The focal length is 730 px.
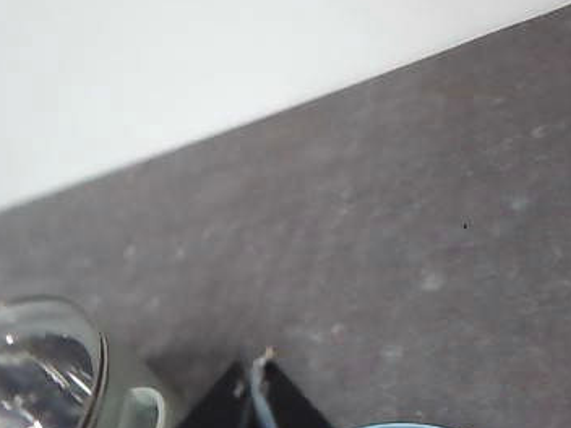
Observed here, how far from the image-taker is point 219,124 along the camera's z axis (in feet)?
2.883

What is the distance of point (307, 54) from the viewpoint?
0.799 m

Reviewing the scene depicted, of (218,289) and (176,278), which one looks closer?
(218,289)

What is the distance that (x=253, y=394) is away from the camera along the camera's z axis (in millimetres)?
112

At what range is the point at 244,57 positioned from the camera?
81.6 centimetres

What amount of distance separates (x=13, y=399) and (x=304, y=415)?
432 mm

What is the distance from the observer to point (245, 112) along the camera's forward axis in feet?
2.826

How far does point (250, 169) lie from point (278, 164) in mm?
38

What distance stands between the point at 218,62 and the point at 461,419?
52.7 cm

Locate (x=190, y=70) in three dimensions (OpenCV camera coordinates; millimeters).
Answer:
(-109, -165, 840)

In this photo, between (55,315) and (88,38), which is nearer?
(55,315)

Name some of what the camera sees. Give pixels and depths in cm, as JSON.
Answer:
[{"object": "steamer", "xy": [135, 427], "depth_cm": 37.7}]

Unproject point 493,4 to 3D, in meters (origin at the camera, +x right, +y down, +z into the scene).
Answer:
(0.201, -0.203, 0.728)

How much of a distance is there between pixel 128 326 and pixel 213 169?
0.753ft

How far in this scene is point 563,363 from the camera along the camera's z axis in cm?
41.8

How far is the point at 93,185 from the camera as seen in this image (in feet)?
3.111

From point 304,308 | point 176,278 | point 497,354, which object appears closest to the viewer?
point 497,354

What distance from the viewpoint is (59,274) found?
2.628 feet
